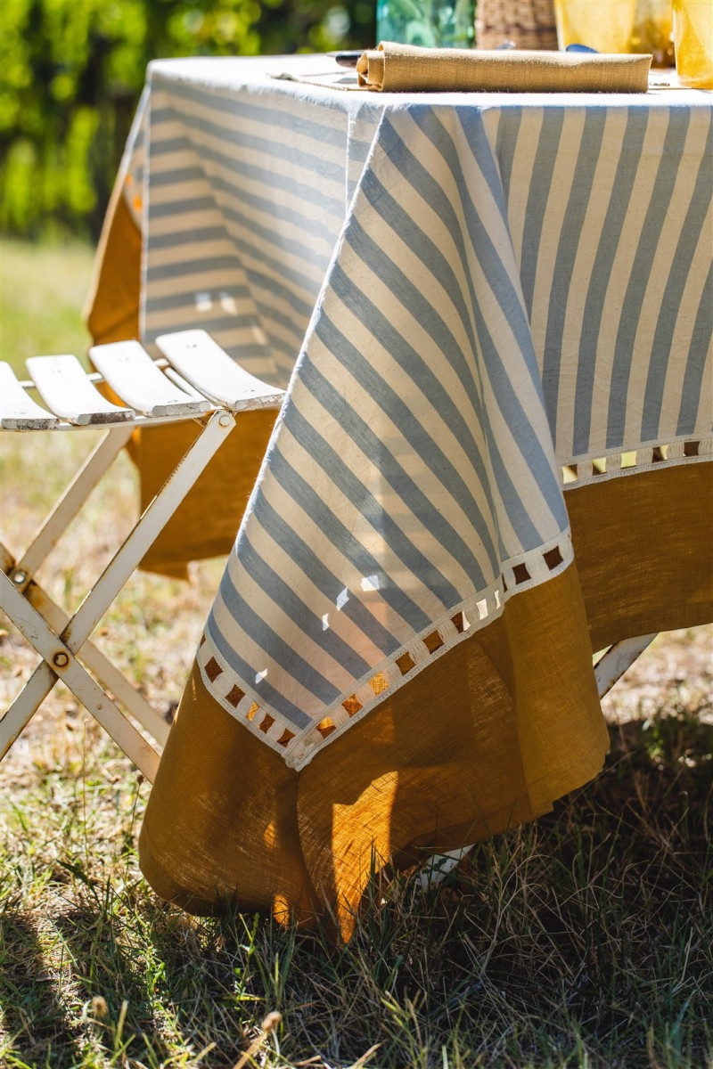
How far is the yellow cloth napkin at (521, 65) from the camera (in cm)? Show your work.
Edge pixels: (355, 67), (650, 70)
Physical size: about 27.9 cm
Apparent size = sqrt((650 - 355)^2 + (70 - 67)^2) = 295 px
Focal length: about 2950 px
Depth = focal length * physical size / apparent size = 2950 * 27.9 / 295 = 279.0 cm
